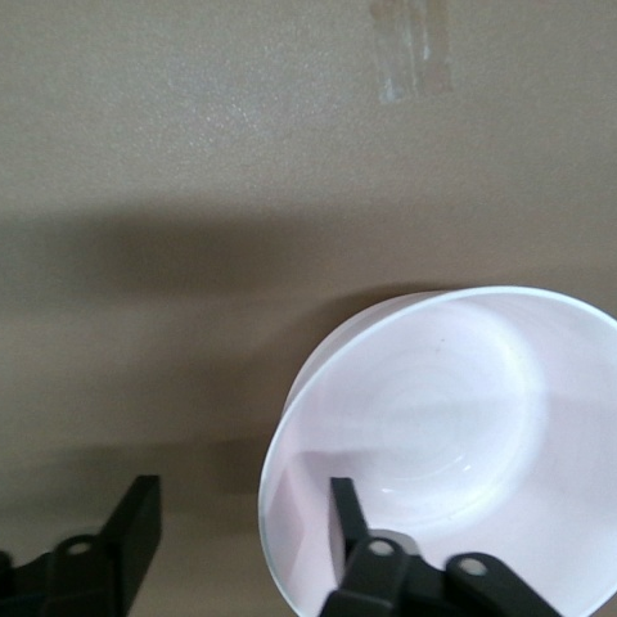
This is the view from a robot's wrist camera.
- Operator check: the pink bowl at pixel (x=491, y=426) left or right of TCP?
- It's right for the pink bowl at pixel (x=491, y=426).
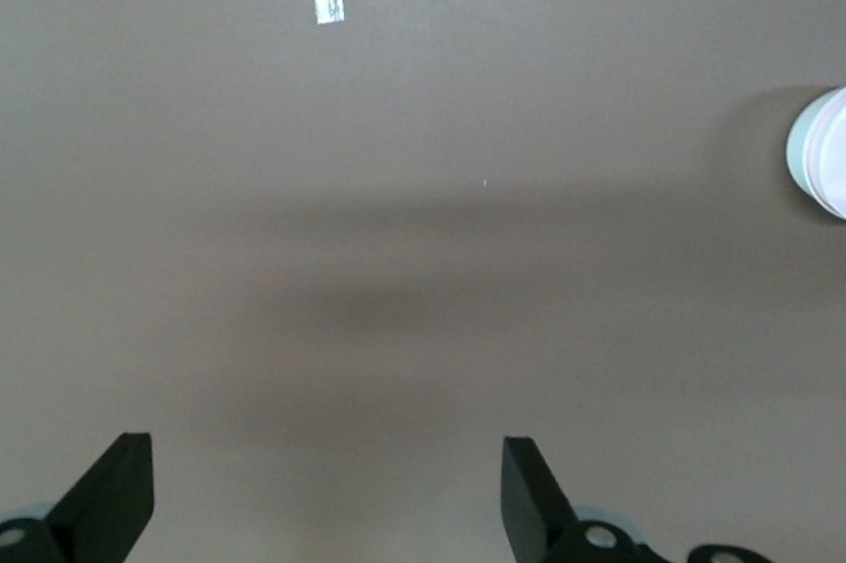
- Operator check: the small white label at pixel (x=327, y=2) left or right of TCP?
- It's left for the small white label at pixel (x=327, y=2).
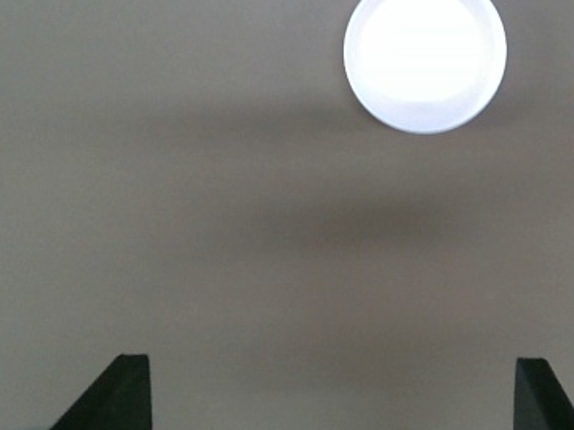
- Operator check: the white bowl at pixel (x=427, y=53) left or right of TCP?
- It's right for the white bowl at pixel (x=427, y=53).
